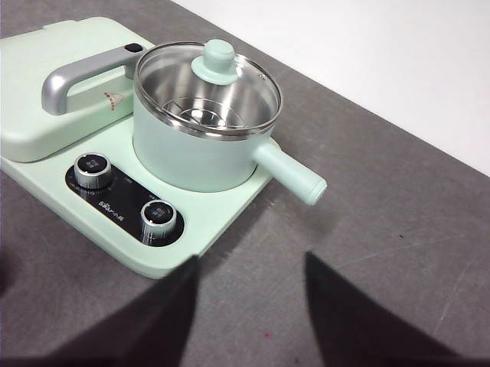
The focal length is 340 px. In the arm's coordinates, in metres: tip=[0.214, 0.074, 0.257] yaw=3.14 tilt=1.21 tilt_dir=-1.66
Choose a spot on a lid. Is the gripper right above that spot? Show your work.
Lid: at (204, 89)
Going straight down, the gripper lands: below the image
Gap right in the image ≈ -0.033 m
Gap up in the image ≈ 0.281 m
Image right, in the arm's axes = (cos(yaw), sin(yaw)) = (cos(3.14), sin(3.14)) = (-1.000, 0.002)
Image up, in the arm's axes = (-sin(yaw), cos(yaw)) = (-0.002, -1.000)
Move = gap right × image right + gap up × image up = -0.033 × (-1.000, 0.002) + 0.281 × (-0.002, -1.000) = (0.032, -0.281) m
Goal = tip + move = (0.214, 0.074) + (0.032, -0.281) = (0.246, -0.207) m
Length of the move = √(0.032² + (-0.281)²) = 0.283 m
Lined up (within 0.02 m)? 0.283 ≥ 0.02, so no
